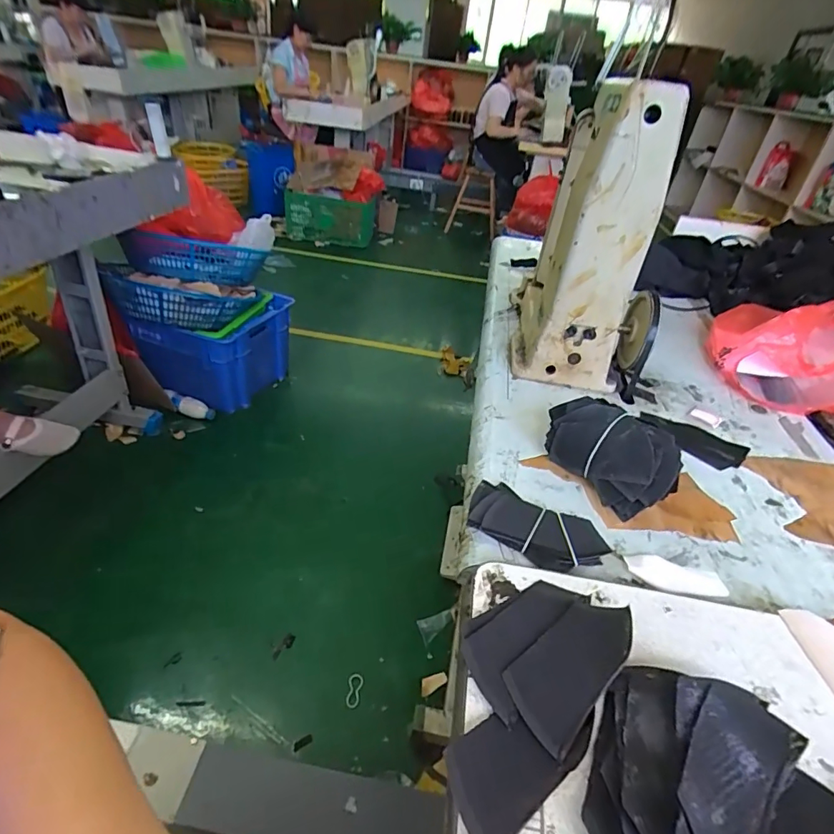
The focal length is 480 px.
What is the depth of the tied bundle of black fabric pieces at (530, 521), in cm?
50.5
